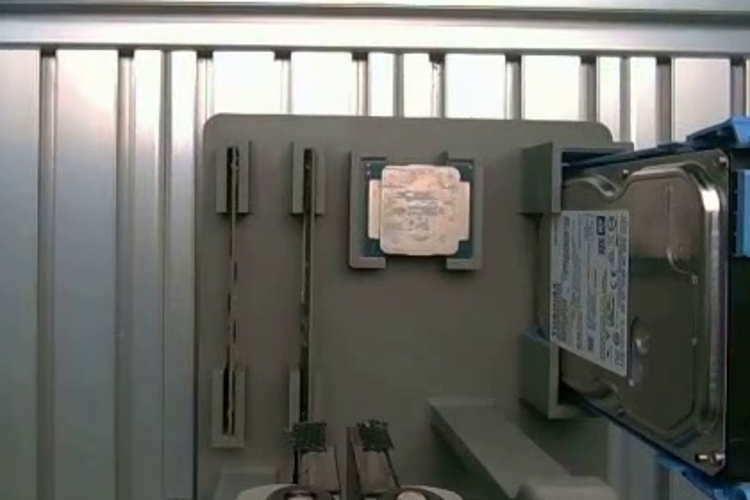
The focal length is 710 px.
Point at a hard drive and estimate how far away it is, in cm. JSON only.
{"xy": [661, 318], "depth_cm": 23.5}
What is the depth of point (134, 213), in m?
0.36
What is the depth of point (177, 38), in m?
0.36
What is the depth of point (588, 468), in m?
0.35
